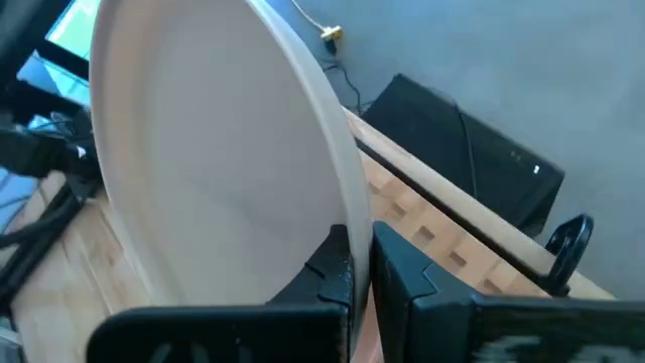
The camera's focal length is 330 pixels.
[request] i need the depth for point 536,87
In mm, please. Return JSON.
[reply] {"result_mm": 1170}
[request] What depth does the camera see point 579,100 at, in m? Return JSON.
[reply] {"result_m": 1.103}
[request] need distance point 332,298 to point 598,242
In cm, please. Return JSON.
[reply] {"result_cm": 125.4}
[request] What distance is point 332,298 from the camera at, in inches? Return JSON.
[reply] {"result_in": 2.4}
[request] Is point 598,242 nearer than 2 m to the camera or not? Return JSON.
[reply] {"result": true}
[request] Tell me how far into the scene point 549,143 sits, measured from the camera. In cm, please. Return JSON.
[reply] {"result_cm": 111.1}
